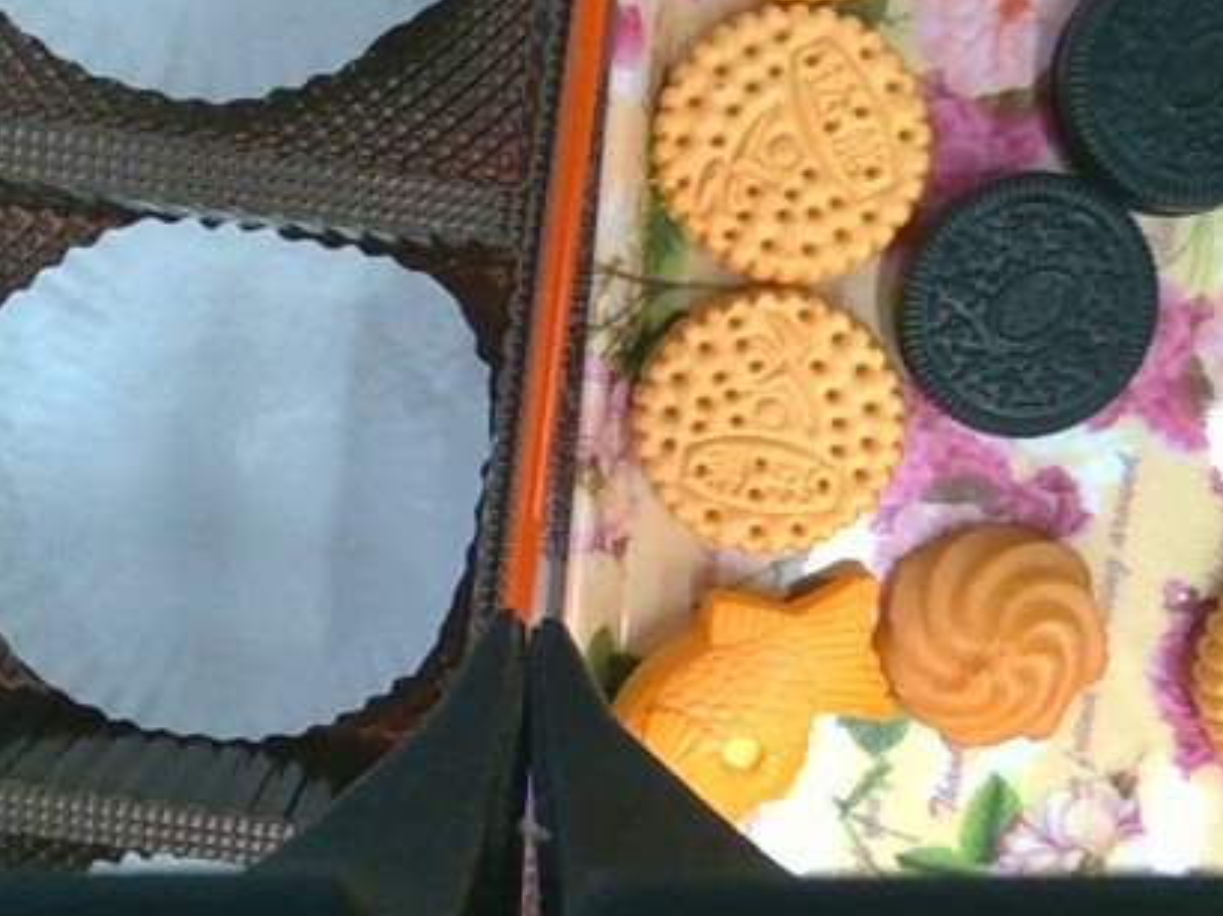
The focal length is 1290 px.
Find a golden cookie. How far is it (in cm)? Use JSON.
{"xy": [771, 407], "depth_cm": 22.8}
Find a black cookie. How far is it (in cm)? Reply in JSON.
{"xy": [1033, 278], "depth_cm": 22.2}
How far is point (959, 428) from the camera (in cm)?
23.8
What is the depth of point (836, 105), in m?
0.222
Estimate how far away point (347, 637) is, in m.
0.240
